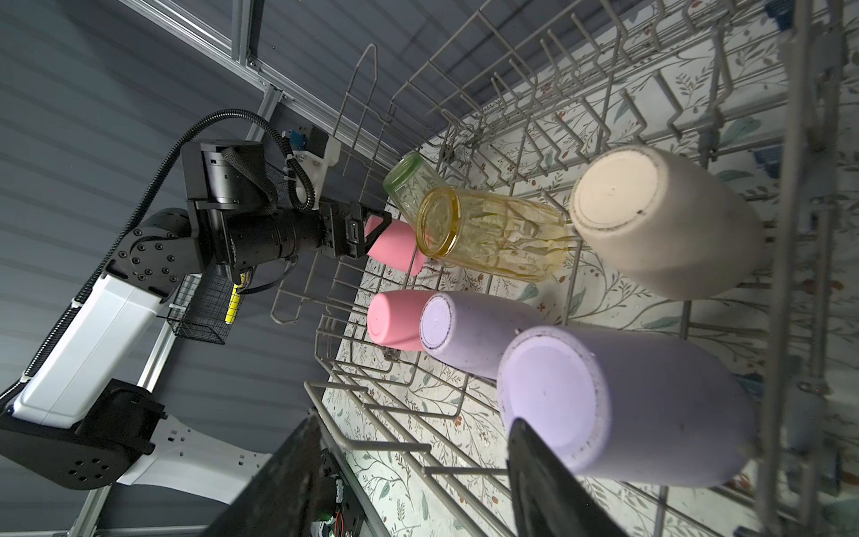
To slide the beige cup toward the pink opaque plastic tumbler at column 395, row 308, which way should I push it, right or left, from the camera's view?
left
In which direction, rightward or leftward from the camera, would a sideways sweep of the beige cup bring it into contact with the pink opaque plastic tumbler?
leftward
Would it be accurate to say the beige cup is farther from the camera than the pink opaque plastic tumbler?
no
